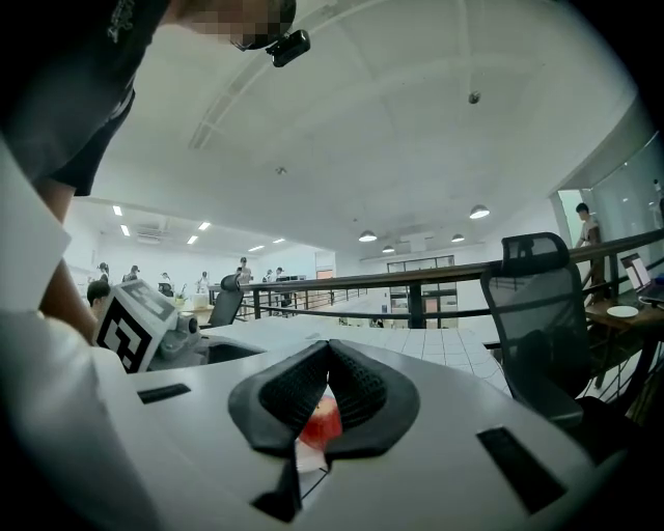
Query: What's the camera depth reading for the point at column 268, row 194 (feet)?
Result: 10.9 feet
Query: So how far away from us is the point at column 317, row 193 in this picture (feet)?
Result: 13.3 feet
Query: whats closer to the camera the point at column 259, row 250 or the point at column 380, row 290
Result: the point at column 259, row 250
